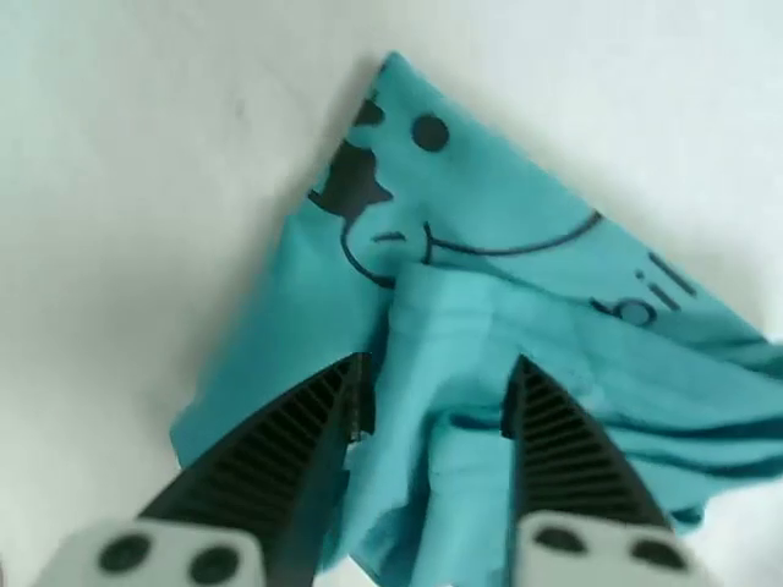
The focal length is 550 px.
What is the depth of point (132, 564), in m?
0.070
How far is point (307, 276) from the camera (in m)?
0.170
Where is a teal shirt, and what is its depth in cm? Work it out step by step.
Position in the image: (489, 269)
Edges: (357, 563), (616, 223)
Apparent size = sqrt((616 - 357)^2 + (563 - 223)^2) = 427 px
Physical size ≈ 14.2 cm
Depth = focal length * physical size / apparent size = 550 * 14.2 / 427 = 18.3 cm
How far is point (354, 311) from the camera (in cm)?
17.3
